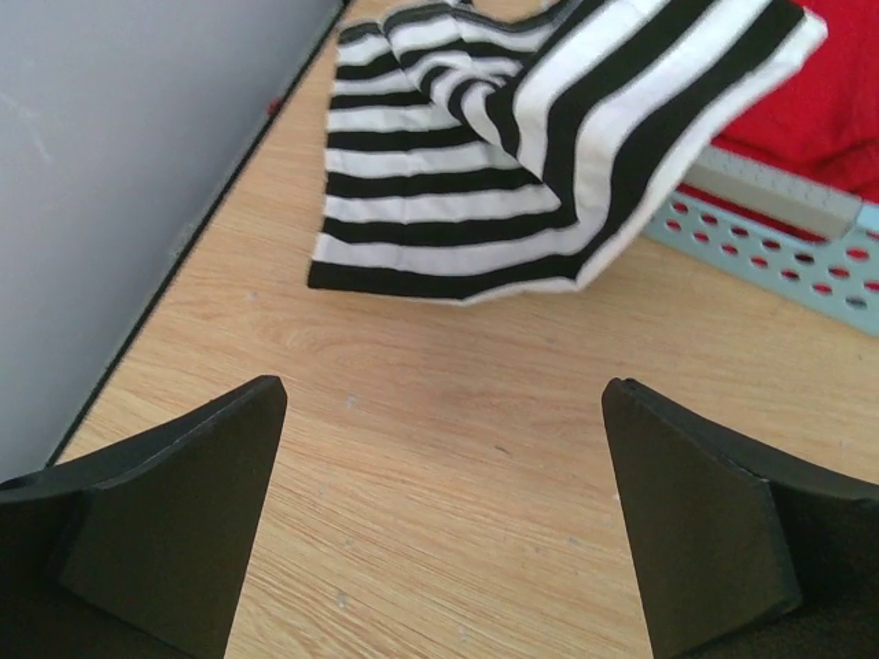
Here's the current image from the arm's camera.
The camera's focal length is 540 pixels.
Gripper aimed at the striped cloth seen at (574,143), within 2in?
No
